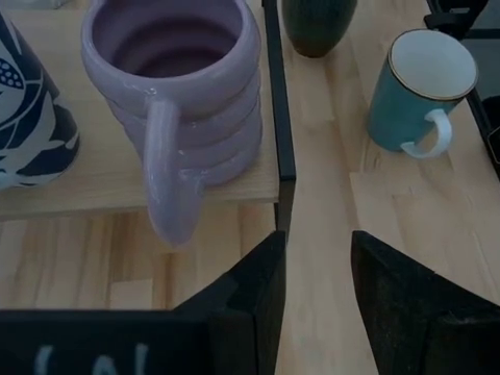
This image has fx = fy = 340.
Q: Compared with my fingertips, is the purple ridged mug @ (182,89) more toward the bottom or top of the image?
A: top
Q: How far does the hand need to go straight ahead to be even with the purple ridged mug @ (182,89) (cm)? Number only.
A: 6.0
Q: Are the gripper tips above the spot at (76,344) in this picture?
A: yes
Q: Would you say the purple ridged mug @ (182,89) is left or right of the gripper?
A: left
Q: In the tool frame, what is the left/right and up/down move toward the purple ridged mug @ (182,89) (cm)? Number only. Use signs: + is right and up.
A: [-5.9, 4.7]
